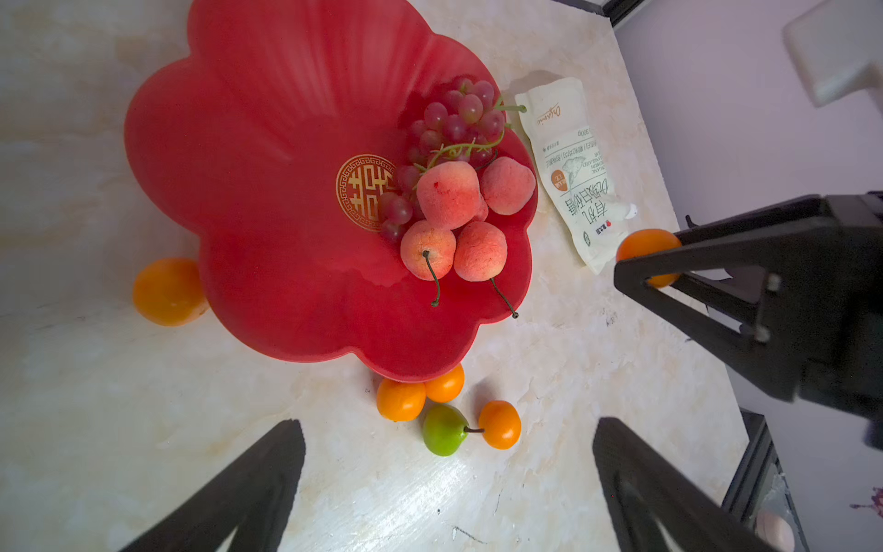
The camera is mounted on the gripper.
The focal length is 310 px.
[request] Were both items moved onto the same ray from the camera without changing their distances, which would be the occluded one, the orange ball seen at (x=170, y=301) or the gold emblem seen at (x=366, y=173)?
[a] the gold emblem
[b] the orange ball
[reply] a
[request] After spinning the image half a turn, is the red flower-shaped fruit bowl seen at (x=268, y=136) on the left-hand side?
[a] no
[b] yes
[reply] a
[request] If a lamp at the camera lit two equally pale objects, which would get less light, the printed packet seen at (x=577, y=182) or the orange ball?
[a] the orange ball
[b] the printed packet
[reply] b
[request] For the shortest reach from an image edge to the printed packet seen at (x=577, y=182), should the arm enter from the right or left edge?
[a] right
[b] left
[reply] a
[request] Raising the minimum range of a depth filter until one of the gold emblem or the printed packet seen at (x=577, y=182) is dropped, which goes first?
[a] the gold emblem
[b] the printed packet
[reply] a
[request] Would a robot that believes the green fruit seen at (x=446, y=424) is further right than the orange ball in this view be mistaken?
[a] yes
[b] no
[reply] b
